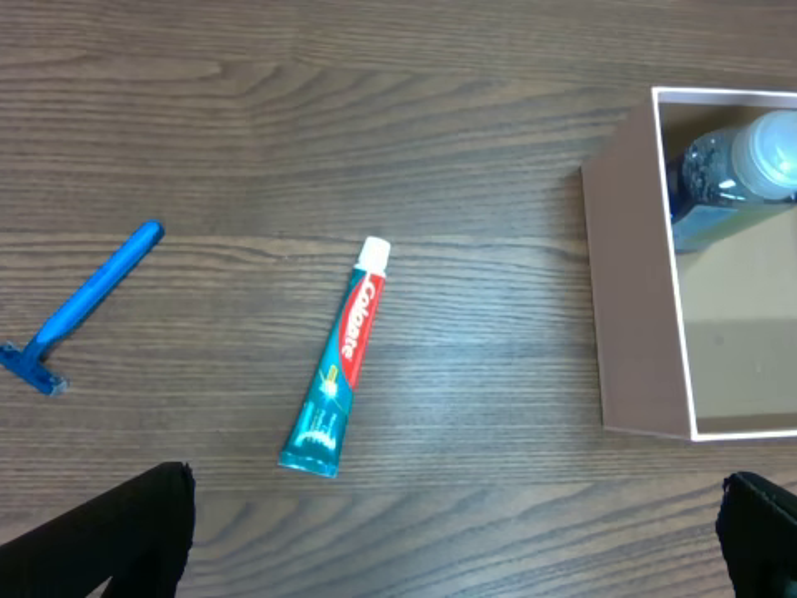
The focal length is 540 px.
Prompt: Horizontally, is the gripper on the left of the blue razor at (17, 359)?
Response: no

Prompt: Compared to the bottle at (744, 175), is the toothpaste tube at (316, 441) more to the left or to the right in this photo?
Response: left

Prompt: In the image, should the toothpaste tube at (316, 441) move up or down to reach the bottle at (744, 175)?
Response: up

